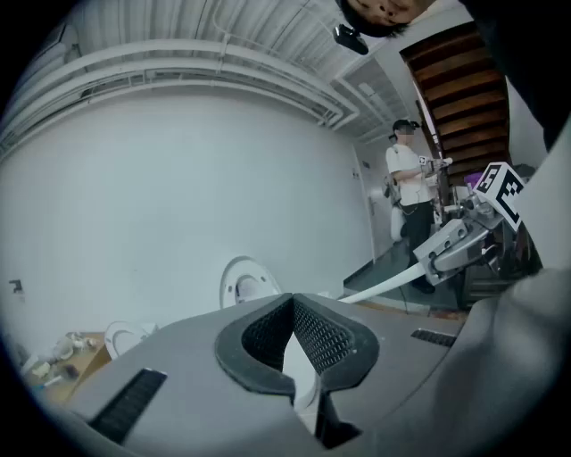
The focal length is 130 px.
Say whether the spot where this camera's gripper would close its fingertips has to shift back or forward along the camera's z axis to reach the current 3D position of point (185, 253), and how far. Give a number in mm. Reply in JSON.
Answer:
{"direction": "forward", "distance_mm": 667}

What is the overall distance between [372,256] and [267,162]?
2.125 meters

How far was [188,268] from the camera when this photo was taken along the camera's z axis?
2.545ft

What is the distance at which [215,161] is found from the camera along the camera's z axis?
95.2cm

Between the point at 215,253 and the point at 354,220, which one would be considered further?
the point at 354,220

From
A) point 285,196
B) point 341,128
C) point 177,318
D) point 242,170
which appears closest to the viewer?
point 177,318

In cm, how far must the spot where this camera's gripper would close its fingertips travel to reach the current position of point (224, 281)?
86.3

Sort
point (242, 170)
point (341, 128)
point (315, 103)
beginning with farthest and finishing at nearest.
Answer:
point (341, 128)
point (315, 103)
point (242, 170)

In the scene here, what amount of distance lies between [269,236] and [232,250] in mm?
324

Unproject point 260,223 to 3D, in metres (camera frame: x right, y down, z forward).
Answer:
(-0.236, -0.031, 1.091)

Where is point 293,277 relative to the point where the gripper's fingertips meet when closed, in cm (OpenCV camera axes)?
(3.1, 40.3, 108.1)

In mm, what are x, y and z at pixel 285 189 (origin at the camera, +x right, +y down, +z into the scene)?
(-28, -363, 1266)

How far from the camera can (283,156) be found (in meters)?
1.305

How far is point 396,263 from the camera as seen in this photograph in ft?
5.990

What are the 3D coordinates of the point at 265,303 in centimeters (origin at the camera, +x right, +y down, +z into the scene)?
(-1.7, 5.5, 8.8)

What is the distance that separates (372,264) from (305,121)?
2425 millimetres

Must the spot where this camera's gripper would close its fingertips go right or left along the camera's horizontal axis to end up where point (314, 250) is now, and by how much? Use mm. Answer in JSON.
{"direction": "right", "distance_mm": 256}

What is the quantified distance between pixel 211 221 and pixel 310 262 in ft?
3.199

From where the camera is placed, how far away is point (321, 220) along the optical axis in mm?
1467

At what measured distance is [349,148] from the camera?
2.099 meters

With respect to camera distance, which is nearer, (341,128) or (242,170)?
(242,170)

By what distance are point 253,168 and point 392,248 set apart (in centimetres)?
308.9

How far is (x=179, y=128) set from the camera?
0.803 metres

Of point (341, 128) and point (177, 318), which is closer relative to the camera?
point (177, 318)

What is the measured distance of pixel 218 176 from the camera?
95.4 centimetres

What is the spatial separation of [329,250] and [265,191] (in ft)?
3.090

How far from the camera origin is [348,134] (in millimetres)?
2196
